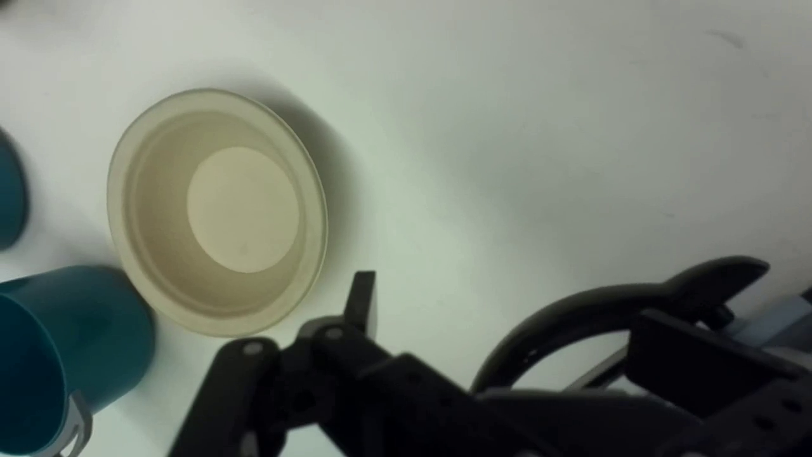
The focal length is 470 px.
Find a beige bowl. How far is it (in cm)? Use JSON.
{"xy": [218, 208], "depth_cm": 33.5}
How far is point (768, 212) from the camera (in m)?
0.253
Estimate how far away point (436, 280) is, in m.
0.305
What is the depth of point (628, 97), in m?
0.260
